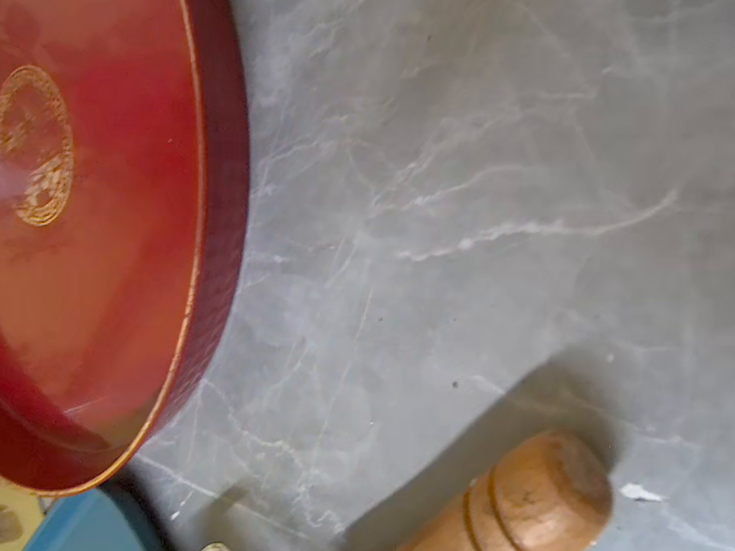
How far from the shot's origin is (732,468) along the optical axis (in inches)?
5.41

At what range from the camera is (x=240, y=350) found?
24.0 centimetres

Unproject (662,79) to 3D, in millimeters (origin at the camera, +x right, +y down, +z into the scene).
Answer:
(74, -45, 136)

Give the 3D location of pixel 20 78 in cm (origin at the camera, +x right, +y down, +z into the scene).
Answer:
(-17.1, -9.3, 30.9)

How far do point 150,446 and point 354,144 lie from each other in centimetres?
17.7

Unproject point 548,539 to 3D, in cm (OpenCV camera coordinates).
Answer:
(4.6, 6.1, 14.1)

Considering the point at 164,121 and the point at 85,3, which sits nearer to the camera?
the point at 164,121

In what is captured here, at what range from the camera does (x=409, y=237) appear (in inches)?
7.31

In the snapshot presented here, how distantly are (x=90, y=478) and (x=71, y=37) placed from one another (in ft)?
0.608

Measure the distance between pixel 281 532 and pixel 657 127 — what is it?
195mm

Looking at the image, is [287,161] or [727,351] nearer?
[727,351]

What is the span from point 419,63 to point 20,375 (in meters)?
0.293

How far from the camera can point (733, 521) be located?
0.139m

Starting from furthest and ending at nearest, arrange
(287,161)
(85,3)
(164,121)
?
1. (85,3)
2. (164,121)
3. (287,161)

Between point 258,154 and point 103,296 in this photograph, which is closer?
point 258,154

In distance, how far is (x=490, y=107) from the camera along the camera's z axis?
0.537 ft

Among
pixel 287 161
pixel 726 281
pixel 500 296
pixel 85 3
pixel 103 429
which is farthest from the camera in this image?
pixel 103 429

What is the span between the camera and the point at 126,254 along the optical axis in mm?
274

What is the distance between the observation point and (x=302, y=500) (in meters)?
0.229

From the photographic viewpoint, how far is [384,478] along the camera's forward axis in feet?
0.668

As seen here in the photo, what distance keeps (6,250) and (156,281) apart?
0.132 meters

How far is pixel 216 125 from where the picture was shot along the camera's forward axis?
19.9 cm

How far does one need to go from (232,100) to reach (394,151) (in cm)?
6.3
